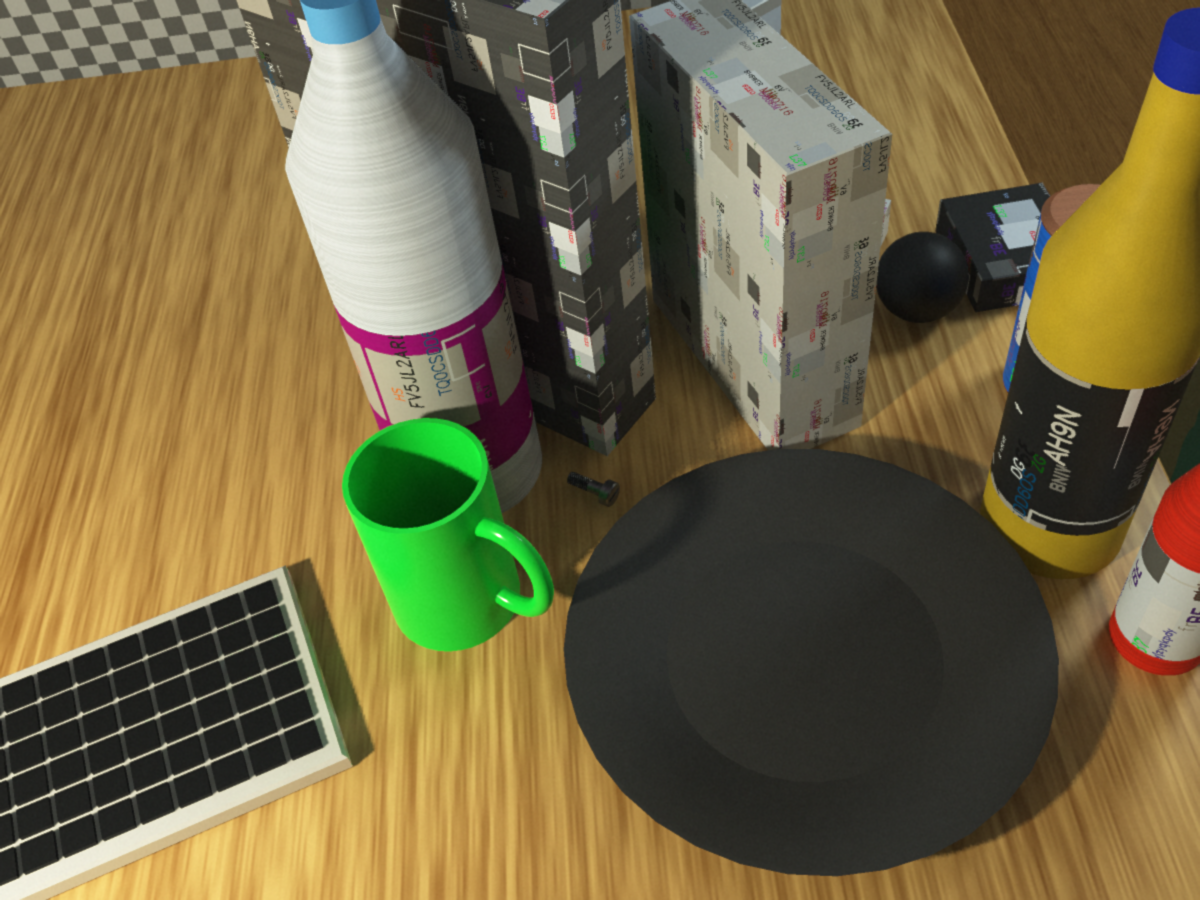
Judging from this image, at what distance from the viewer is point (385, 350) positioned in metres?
0.60

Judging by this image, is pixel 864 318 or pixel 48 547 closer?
pixel 864 318

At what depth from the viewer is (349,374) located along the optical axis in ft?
2.60

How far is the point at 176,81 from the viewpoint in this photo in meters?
1.04

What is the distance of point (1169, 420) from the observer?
55.9cm

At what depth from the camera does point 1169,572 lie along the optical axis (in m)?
0.55

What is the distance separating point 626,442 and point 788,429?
0.10m

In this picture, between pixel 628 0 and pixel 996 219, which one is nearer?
pixel 996 219

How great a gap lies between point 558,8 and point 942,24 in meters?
0.58

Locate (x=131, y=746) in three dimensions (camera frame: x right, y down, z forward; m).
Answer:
(-0.238, 0.151, 0.614)

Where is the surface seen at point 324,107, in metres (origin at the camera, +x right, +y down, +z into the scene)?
(-0.117, -0.146, 0.515)

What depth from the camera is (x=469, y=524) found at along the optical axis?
0.58 meters

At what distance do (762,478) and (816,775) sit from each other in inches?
6.85

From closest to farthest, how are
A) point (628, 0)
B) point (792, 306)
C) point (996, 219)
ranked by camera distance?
point (792, 306) < point (996, 219) < point (628, 0)

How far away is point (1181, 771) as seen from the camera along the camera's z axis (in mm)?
571

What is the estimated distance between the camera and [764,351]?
66.1cm

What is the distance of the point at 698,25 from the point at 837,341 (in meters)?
0.18
